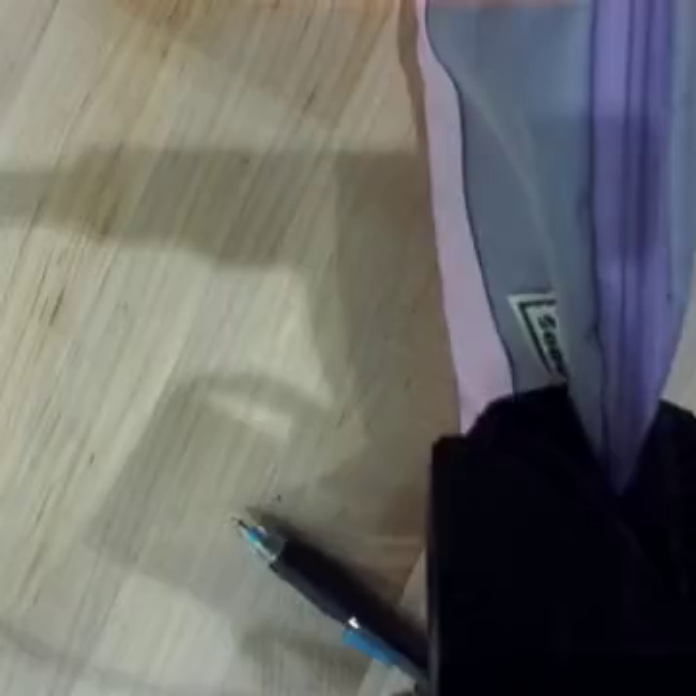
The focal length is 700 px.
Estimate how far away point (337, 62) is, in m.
0.234
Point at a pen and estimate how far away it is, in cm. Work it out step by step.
Location: (377, 635)
Edge pixels: (321, 611), (351, 574)
Span in the image = √((351 - 321)² + (611 - 574)²) = 48 px
True span ≈ 1.6 cm
Distance = focal length · true span / span in the image = 700 · 1.6 / 48 = 23.3 cm
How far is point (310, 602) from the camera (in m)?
0.245
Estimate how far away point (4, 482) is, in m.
0.228
